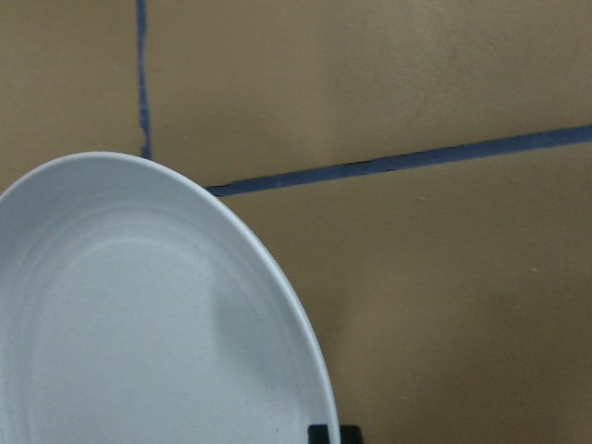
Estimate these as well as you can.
distance camera to the surface at (36, 155) ... 385 millimeters.
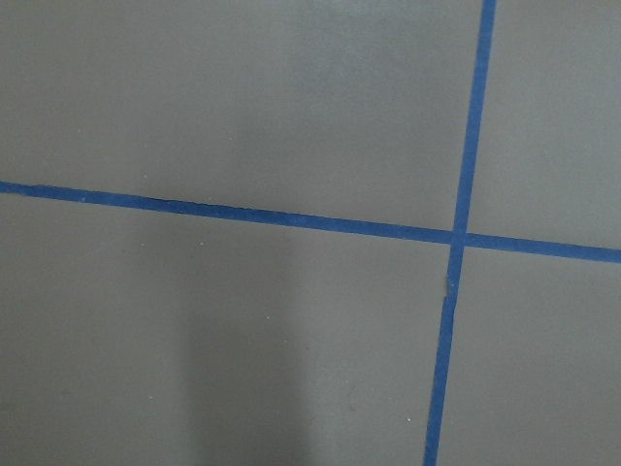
distance camera to the surface at (509, 219) ... 337 millimeters.
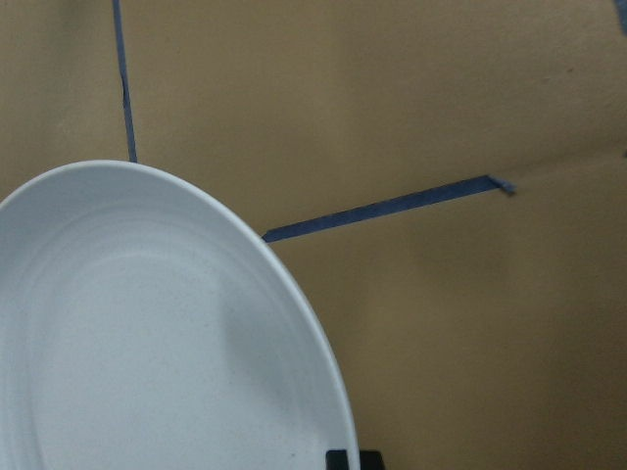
distance camera to the surface at (17, 17) ... 561 millimeters.
